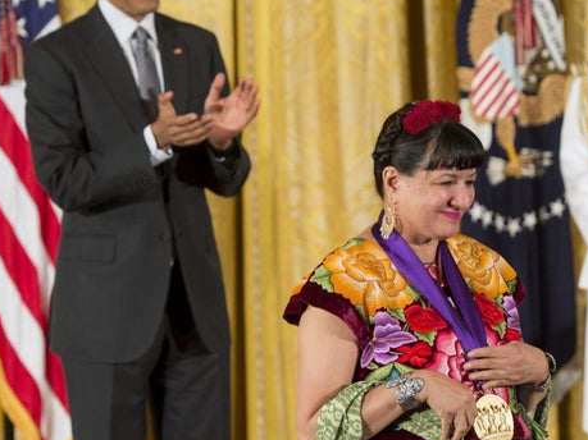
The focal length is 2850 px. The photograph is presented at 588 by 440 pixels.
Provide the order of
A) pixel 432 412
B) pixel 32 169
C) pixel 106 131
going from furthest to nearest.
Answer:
pixel 32 169, pixel 106 131, pixel 432 412

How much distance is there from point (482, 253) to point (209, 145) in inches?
100

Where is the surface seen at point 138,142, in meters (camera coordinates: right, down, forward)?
(-0.45, -0.22, 8.23)

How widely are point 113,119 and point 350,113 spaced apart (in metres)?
2.34

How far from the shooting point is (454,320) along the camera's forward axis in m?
5.58

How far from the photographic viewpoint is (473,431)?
553 centimetres

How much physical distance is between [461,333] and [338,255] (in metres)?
0.31

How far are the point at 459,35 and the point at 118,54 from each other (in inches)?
83.8

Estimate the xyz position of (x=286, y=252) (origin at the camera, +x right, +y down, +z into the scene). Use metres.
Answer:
(-0.03, 0.12, 10.68)

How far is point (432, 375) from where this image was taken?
5.41 metres

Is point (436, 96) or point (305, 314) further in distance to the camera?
point (436, 96)

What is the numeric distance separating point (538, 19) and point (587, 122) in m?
0.64

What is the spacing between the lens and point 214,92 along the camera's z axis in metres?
8.09

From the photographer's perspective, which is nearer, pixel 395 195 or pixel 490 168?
pixel 395 195

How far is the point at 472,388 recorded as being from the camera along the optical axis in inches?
219

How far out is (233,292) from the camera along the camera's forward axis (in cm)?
1079

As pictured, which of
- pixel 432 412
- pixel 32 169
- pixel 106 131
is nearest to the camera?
pixel 432 412

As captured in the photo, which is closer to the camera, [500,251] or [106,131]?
[106,131]

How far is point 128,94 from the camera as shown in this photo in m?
8.49

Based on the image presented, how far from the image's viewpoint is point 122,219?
8457 mm

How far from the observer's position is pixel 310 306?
18.3 ft

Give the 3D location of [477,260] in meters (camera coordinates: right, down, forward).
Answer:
(0.38, 0.08, 5.97)

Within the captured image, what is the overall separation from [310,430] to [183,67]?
333cm
